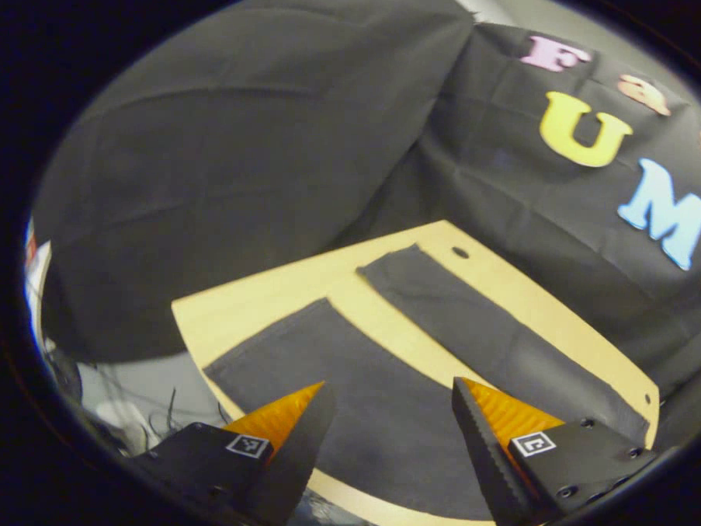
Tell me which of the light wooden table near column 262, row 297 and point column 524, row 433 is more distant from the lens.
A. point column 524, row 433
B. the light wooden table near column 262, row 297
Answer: B
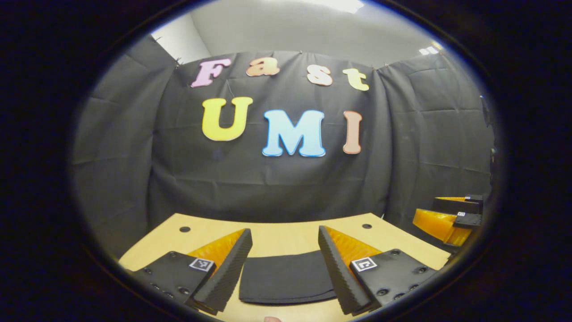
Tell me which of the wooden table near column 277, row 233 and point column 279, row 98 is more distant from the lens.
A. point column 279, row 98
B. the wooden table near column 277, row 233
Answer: A
